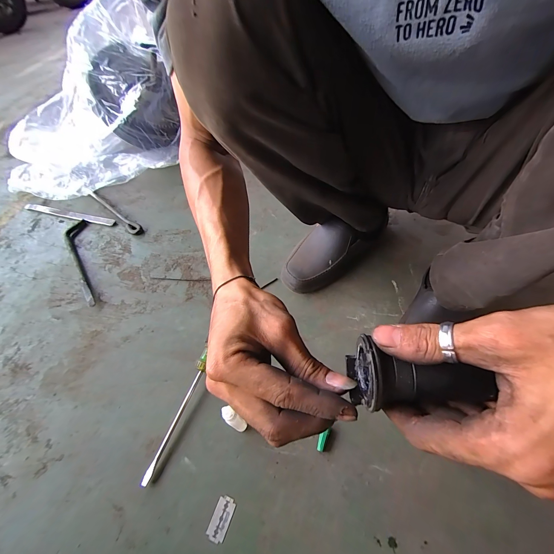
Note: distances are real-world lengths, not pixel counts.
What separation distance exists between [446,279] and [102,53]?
2.966 ft

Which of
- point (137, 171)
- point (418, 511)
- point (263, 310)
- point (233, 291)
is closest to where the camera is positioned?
point (263, 310)

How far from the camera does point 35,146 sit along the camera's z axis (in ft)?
2.414

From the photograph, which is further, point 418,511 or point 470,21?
point 418,511

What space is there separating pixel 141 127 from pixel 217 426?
0.716m

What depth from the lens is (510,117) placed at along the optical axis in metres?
0.243

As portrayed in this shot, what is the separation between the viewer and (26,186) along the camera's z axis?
2.398 ft

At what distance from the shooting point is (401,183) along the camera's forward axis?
38.1cm

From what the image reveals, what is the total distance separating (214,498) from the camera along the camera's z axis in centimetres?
33.4

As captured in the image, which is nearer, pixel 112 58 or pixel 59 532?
pixel 59 532

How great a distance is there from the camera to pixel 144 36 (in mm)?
787

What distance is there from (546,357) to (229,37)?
23.9 centimetres

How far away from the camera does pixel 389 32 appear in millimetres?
174

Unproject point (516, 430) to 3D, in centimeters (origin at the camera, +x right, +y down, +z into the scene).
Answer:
(9.7, 6.2, 10.8)

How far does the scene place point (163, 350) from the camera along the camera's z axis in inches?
17.81

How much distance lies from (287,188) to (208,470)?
0.372 m

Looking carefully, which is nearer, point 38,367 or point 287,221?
point 38,367

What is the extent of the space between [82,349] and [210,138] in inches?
16.30

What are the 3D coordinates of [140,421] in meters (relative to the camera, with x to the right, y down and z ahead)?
(-0.201, 0.213, 0.393)

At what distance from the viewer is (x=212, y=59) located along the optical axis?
17.9cm

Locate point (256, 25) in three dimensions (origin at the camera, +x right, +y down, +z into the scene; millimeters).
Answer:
(-13, -158, 167)

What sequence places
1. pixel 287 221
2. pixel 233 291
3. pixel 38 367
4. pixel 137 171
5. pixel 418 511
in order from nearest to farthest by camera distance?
1. pixel 233 291
2. pixel 418 511
3. pixel 38 367
4. pixel 287 221
5. pixel 137 171

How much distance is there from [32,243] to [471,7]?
0.845 metres
